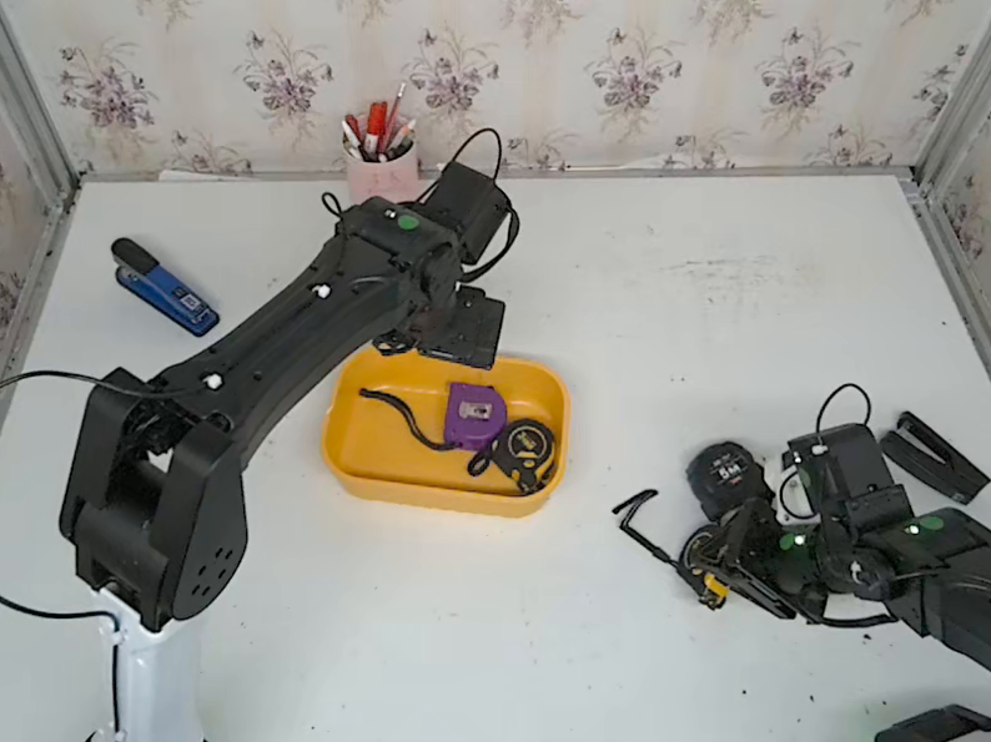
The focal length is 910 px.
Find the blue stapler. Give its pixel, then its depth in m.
(145, 278), 1.080 m
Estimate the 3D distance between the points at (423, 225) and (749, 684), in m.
0.523
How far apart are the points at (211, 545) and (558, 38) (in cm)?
79.2
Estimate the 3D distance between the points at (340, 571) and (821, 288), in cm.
66.2
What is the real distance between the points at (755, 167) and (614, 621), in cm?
67.8
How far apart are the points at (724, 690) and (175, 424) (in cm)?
57.7
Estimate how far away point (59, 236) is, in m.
1.224
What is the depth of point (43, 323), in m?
1.085
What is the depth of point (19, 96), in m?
1.120
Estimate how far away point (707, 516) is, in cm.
91.6
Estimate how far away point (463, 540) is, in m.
0.923
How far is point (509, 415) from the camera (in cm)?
97.6
